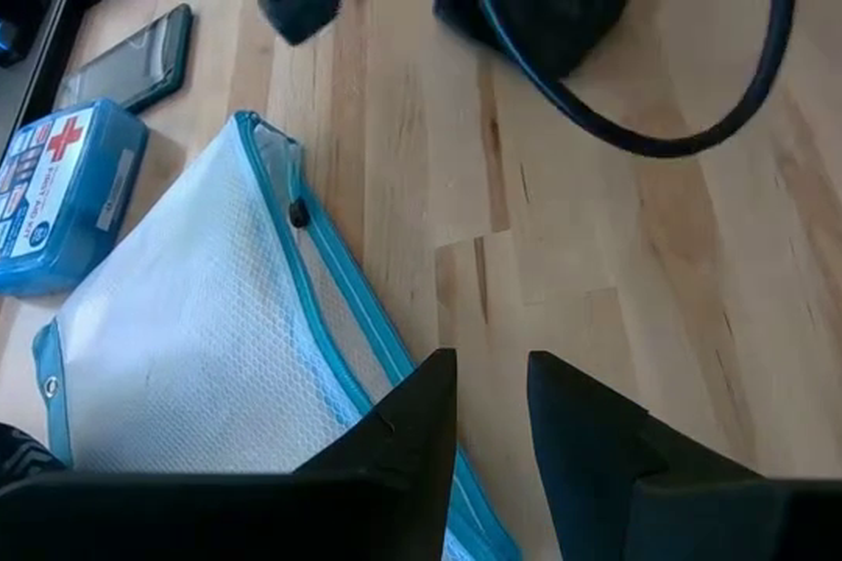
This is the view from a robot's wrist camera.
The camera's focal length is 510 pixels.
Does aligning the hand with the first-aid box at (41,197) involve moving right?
No.
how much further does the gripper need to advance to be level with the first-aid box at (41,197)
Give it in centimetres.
29.6
